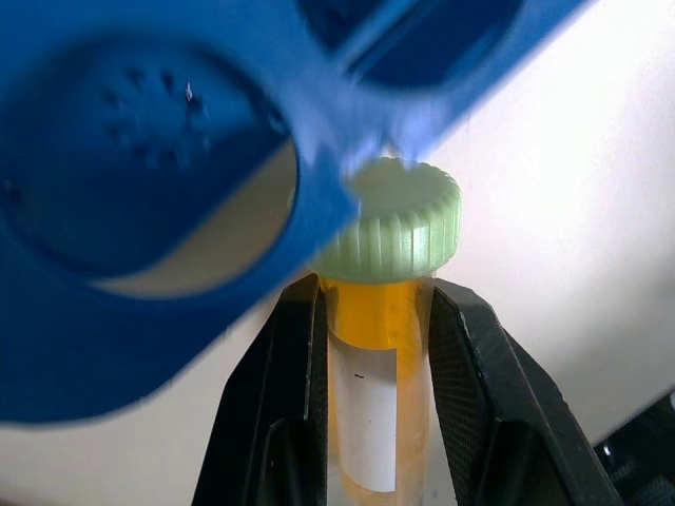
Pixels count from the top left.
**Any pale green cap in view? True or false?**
true

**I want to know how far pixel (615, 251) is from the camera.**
0.148 meters

